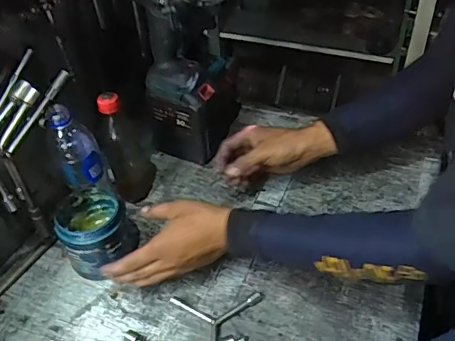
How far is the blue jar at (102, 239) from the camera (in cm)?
65.4
